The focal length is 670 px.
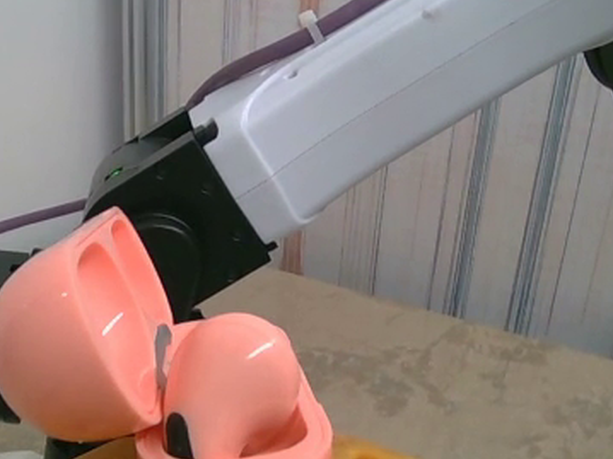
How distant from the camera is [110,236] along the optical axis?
0.286ft

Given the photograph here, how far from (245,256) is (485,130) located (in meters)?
0.581

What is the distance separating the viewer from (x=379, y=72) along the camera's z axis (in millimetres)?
255

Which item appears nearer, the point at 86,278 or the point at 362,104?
the point at 86,278

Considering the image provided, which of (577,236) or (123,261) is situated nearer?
(123,261)

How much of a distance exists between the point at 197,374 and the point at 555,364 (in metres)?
0.690

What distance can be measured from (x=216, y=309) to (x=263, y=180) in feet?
1.693

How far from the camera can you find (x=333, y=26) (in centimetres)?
26.6

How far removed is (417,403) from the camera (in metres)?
0.612

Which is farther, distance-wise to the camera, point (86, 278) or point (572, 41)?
point (572, 41)

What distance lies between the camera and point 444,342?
0.723 metres

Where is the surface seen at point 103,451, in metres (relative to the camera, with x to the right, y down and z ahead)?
(-0.025, 0.028, 0.081)

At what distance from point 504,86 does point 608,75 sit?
0.300ft

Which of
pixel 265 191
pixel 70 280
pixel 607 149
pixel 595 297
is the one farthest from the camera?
pixel 595 297

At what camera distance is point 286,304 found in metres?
0.774

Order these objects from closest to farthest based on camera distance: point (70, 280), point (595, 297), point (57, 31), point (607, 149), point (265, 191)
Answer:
point (70, 280)
point (265, 191)
point (607, 149)
point (595, 297)
point (57, 31)

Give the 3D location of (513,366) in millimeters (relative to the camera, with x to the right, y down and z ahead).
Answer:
(203, 136, 690)

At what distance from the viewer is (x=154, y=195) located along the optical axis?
0.792 feet

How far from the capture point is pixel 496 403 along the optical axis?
62.4 cm

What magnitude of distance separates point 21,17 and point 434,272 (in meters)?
0.610

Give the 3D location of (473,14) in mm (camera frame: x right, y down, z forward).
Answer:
(62, -80, 257)

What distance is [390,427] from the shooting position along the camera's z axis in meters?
0.574

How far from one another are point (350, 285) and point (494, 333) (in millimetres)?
218
